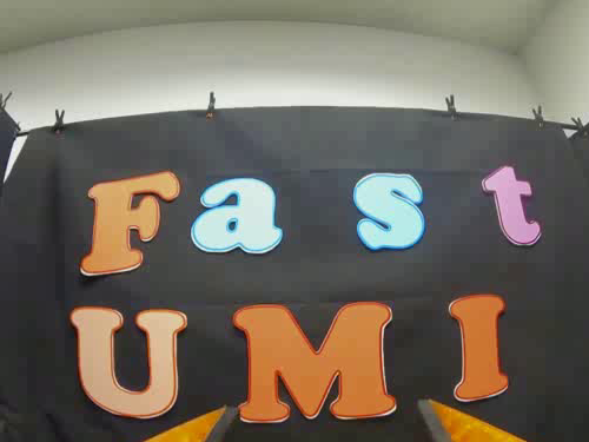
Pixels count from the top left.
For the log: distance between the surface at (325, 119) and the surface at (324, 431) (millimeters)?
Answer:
~959 millimeters.
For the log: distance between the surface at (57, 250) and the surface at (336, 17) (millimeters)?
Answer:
~2321 millimeters.
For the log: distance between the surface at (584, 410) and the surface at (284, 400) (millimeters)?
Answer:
~750 millimeters.
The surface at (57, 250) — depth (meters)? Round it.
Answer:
~0.91 meters.
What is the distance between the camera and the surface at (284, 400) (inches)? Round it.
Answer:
~29 inches.
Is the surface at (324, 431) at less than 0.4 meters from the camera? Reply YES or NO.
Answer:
NO.
